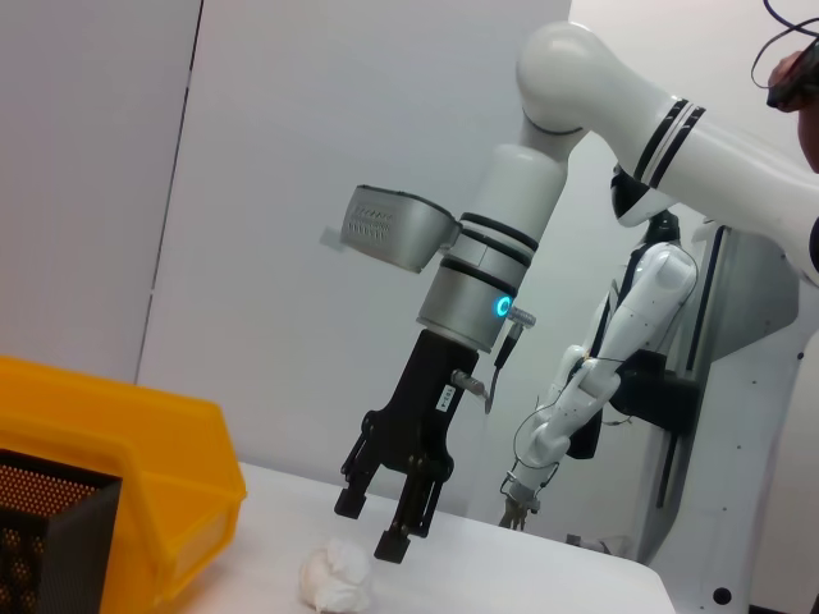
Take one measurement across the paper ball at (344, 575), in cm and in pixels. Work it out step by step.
Real size ~ 4.7 cm
Edge pixels: (301, 575), (369, 575)
Size in pixels = 369 - 301 = 68 px
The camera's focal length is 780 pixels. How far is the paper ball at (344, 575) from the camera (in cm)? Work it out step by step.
Distance = focal length * real size / size in pixels = 780 * 4.7 / 68 = 53.9 cm
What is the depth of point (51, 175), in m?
0.651
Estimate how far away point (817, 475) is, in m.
2.377
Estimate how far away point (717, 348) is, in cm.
181.9
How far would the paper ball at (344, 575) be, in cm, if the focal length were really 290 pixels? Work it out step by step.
Distance = focal length * real size / size in pixels = 290 * 4.7 / 68 = 20.0 cm
